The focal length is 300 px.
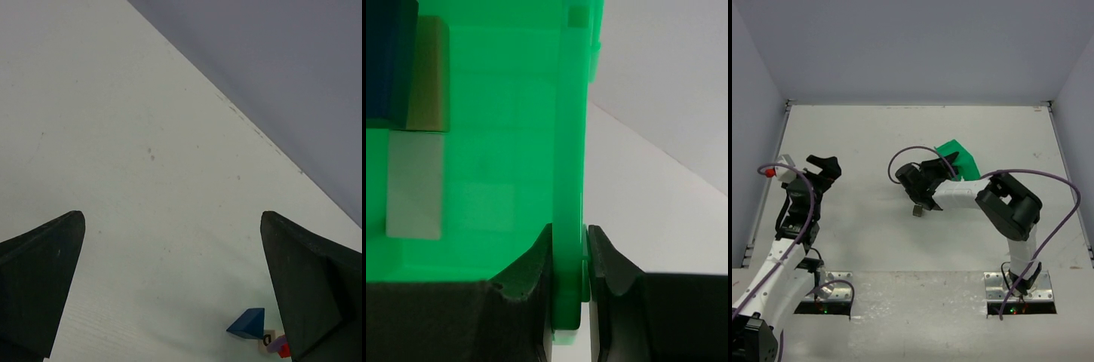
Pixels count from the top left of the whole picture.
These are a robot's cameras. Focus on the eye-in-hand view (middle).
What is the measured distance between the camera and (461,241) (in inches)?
8.18

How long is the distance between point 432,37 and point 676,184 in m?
0.571

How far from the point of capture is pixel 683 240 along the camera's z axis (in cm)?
67.4

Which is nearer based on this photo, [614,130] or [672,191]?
[614,130]

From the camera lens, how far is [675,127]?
0.551m

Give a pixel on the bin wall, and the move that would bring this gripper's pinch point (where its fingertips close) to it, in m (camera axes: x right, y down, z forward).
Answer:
[571,136], offset (-0.005, -0.035, -0.048)

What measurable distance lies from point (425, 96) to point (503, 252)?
0.373 ft

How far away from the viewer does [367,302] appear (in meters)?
0.035

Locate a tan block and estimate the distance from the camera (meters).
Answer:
(430, 75), 0.192 meters

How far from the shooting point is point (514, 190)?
0.204 metres

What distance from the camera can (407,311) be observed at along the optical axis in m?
0.034

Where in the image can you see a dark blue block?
(369, 60)

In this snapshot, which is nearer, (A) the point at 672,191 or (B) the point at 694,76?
(B) the point at 694,76

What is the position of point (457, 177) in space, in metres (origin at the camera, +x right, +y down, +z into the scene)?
(-0.059, -0.002, 0.204)

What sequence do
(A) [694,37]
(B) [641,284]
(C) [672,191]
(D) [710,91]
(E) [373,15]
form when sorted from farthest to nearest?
(C) [672,191]
(D) [710,91]
(A) [694,37]
(E) [373,15]
(B) [641,284]

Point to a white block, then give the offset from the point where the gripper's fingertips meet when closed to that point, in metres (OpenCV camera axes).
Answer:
[415,184], offset (-0.099, -0.018, 0.054)

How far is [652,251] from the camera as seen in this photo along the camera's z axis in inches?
26.70

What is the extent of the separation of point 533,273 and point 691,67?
0.494m

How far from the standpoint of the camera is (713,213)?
655 mm

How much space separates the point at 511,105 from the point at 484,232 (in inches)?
3.47

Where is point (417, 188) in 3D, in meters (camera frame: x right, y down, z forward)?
(-0.084, 0.005, 0.203)
